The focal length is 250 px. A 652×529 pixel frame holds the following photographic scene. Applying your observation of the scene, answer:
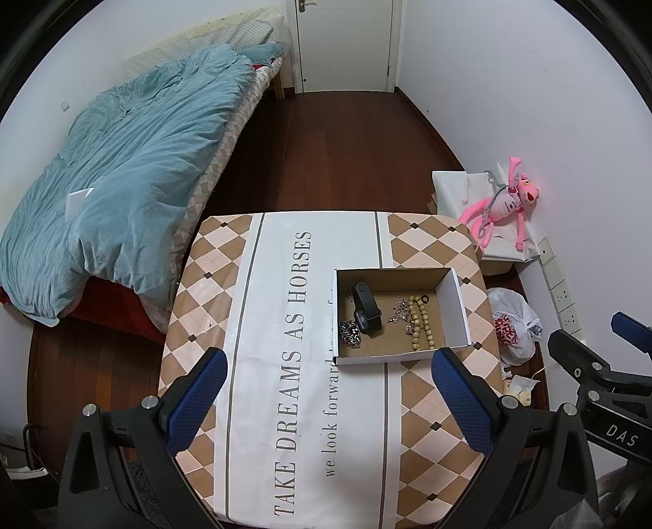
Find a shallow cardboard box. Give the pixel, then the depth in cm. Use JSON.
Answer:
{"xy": [452, 303], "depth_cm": 33.0}

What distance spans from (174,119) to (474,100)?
1.274 metres

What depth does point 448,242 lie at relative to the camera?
44.3 centimetres

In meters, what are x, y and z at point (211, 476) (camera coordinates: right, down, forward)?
(-0.173, 0.298, 0.252)

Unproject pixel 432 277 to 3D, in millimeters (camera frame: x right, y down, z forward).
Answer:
(160, 1, 357)

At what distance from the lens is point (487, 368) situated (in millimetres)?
324

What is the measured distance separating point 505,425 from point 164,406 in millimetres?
112

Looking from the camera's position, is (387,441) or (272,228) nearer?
(387,441)

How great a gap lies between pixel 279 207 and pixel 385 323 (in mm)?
878

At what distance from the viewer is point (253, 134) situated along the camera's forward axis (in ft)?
4.792

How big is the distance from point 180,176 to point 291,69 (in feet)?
6.519

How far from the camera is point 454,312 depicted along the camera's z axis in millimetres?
326

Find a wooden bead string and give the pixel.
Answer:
[415, 325]

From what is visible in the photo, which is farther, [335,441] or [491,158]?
[491,158]

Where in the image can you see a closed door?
[344, 45]

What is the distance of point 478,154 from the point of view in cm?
95.9

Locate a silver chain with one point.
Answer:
(351, 334)

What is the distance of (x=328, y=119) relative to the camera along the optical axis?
5.057ft

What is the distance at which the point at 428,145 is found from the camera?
137.3 cm

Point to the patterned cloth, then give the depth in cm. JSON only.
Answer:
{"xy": [285, 326], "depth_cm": 37.4}

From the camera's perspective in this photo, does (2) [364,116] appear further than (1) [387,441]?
Yes

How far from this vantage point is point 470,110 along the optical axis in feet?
2.946

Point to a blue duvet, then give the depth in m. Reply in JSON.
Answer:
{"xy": [122, 183], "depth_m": 0.347}
